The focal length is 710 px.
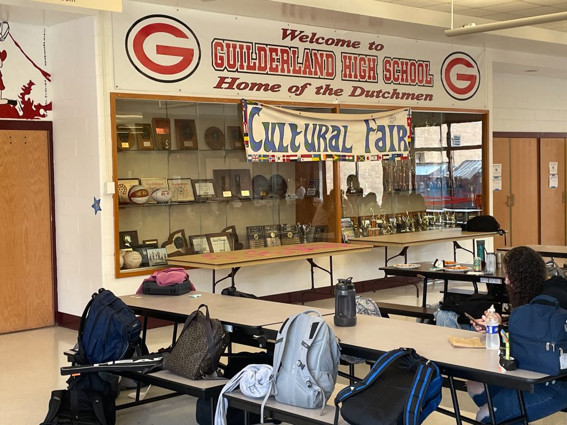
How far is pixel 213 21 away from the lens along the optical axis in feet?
24.6

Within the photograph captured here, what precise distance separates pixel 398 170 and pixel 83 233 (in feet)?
14.3

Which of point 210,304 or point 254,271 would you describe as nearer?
point 210,304

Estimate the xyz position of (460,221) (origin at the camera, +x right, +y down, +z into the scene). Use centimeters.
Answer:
(256, 12, 1030)

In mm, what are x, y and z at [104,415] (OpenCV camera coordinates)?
(-1017, 1159, 4062)

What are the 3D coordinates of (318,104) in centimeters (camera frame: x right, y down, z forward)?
(41, -129, 852)

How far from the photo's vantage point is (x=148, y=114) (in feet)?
23.7

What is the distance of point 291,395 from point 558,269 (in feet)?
11.9

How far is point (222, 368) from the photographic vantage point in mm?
4863

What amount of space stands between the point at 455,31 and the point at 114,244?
4339 millimetres

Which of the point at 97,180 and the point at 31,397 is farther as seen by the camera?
the point at 97,180

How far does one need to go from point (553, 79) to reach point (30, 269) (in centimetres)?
956

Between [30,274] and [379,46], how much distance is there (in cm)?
504

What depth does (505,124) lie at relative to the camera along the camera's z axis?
11930 mm

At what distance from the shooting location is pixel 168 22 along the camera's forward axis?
23.5 feet

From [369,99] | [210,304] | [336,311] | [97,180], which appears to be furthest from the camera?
[369,99]

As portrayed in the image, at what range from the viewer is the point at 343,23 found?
8.39 metres

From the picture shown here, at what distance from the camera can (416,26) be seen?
8.72m

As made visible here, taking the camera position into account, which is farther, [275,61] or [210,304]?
[275,61]

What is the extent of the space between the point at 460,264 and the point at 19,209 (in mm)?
4437

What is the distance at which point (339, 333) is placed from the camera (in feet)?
12.0

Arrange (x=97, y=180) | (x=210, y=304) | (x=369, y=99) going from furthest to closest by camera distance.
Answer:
(x=369, y=99), (x=97, y=180), (x=210, y=304)

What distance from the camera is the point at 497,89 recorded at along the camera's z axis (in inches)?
464
